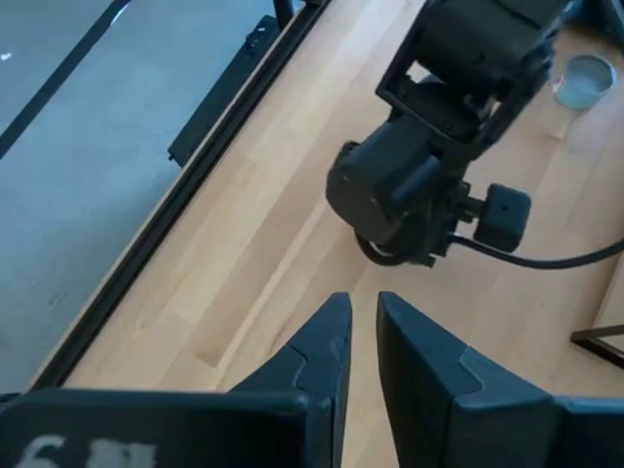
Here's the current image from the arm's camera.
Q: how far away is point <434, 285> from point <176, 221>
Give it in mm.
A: 331 millimeters.
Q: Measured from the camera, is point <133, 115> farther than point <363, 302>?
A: Yes.
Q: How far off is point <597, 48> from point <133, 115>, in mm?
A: 1457 millimeters.
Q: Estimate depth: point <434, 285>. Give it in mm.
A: 492 millimeters.
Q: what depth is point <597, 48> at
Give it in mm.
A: 574 millimeters.
